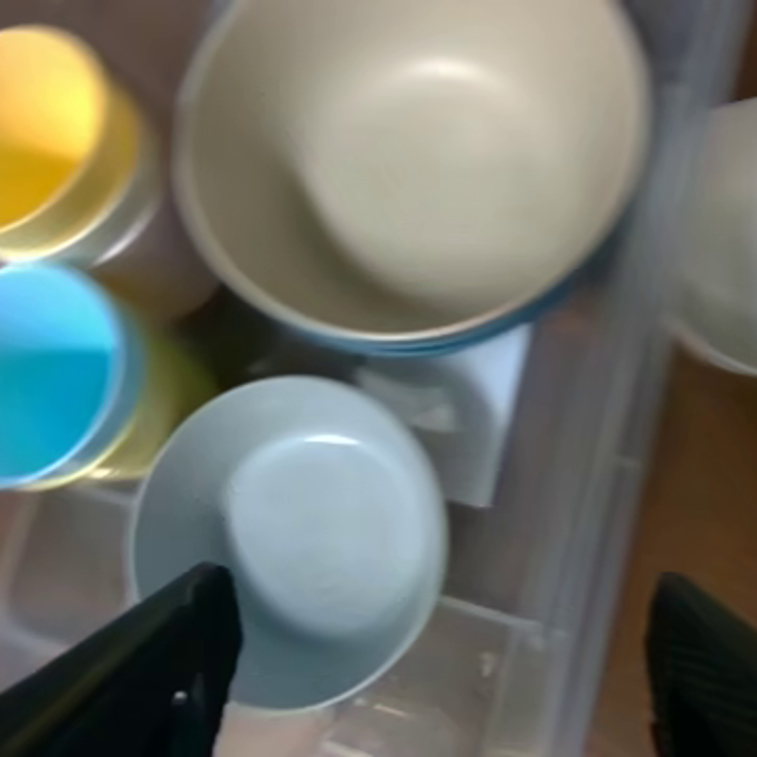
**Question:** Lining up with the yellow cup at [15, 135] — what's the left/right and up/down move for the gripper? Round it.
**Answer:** Translate 6 in left and 2 in up.

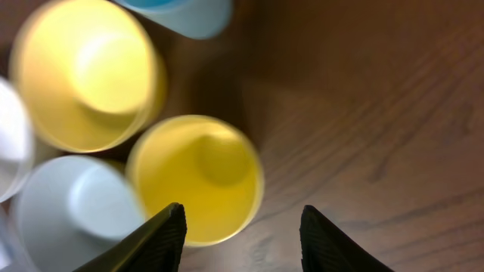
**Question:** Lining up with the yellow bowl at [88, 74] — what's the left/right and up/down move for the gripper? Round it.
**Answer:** Translate 6 in left and 1 in up.

